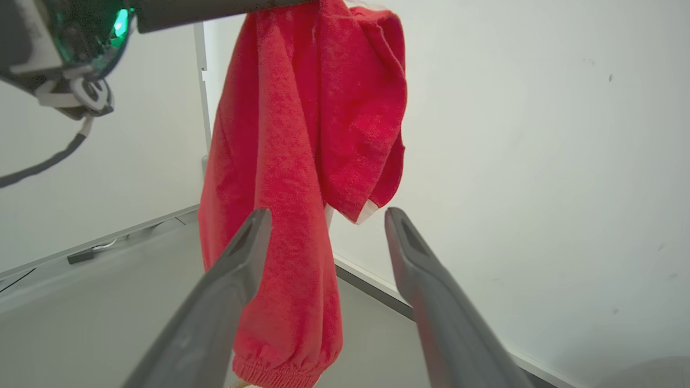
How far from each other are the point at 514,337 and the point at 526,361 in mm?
52

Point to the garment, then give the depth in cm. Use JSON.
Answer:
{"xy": [291, 170], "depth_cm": 14.5}

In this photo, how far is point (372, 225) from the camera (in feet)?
2.271

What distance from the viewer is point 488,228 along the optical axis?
538mm

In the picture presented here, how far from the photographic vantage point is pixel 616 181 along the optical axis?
1.349 ft

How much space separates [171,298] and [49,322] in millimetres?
265

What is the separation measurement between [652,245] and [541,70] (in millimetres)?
308

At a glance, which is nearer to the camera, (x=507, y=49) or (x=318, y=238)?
(x=318, y=238)

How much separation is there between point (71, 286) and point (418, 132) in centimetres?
95.3

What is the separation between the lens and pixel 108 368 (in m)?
0.526

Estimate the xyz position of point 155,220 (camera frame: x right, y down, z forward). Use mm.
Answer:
(-590, 82, 856)

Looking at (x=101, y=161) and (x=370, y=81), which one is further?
(x=101, y=161)

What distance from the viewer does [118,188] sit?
2.466 ft

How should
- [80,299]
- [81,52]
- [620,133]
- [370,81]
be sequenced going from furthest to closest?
1. [80,299]
2. [620,133]
3. [370,81]
4. [81,52]

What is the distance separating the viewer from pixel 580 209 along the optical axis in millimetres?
447

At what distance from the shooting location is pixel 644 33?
13.87 inches

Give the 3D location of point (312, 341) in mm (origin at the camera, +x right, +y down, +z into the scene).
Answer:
(-20, 89, 164)

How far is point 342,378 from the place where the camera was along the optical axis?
56.5 centimetres
